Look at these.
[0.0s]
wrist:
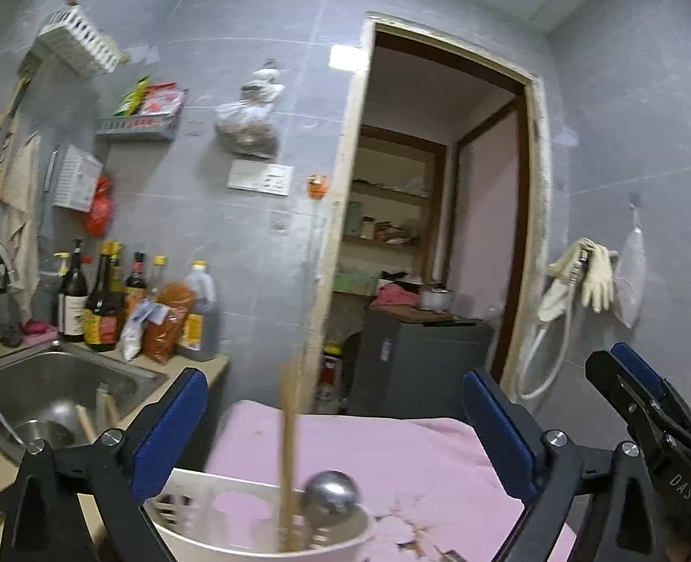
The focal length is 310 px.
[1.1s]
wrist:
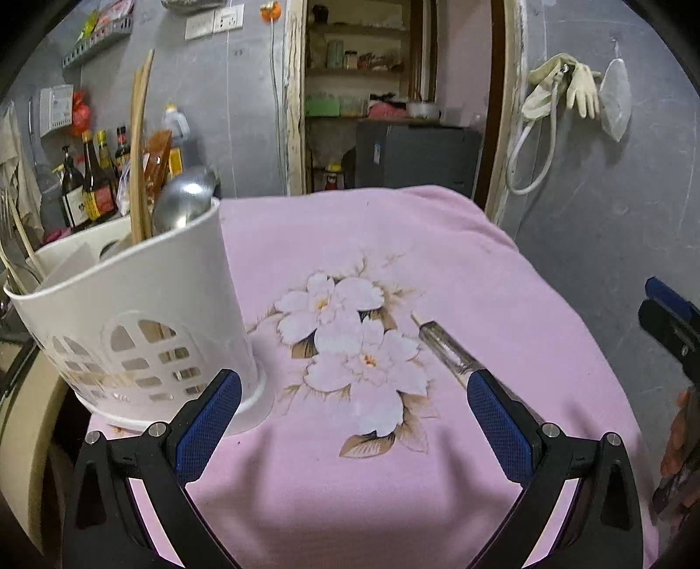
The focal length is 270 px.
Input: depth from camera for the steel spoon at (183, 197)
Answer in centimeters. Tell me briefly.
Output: It's about 10.3 cm away.
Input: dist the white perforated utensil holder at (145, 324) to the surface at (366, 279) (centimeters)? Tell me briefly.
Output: About 21.4 cm, straight-line.
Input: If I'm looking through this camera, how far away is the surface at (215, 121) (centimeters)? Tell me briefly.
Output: Around 56.2 cm.
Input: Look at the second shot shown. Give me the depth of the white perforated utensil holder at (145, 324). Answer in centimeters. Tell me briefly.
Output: The camera is 8.5 cm from the white perforated utensil holder at (145, 324).
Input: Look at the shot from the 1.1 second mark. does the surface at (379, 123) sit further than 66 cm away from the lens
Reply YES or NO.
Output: YES
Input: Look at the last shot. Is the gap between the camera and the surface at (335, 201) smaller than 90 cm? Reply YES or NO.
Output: YES
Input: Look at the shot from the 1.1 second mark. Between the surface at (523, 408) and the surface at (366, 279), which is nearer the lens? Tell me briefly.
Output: It's the surface at (523, 408).
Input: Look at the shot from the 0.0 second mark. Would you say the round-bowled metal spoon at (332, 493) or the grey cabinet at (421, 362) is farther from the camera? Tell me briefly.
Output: I'd go with the grey cabinet.
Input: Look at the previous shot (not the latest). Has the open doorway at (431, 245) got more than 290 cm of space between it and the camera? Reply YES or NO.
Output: NO
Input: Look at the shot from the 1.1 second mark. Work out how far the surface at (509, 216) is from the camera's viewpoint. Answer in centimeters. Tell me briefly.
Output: Approximately 86.9 cm.
